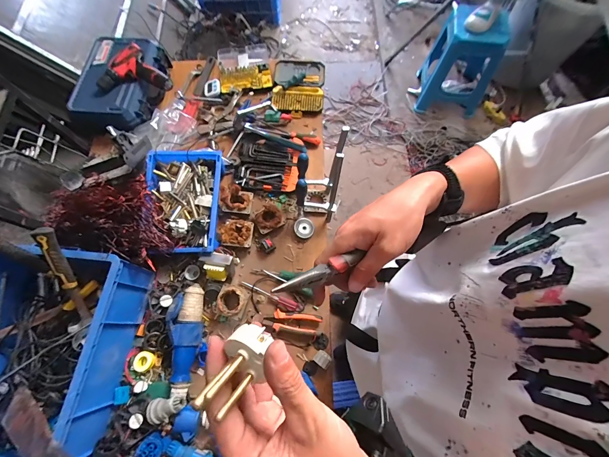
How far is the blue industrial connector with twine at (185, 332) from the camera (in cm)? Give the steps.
Edges: (183, 292), (188, 383)
True size ≈ 22.9 cm
Size in pixels = √((188 − 183)² + (383 − 292)²) = 91 px
Focal length ≈ 280 px
Depth = focal length × true size / size in pixels = 280 × 22.9 / 91 = 70.5 cm
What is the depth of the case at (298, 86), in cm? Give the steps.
Edges: (271, 91), (323, 92)
True size ≈ 18.8 cm
Size in pixels = √((323 − 271)² + (92 − 91)²) = 52 px
Depth = focal length × true size / size in pixels = 280 × 18.8 / 52 = 101.2 cm
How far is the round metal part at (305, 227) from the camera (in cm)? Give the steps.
Edges: (304, 217), (304, 239)
True size ≈ 6.9 cm
Size in pixels = 239 − 217 = 22 px
Depth = focal length × true size / size in pixels = 280 × 6.9 / 22 = 87.8 cm
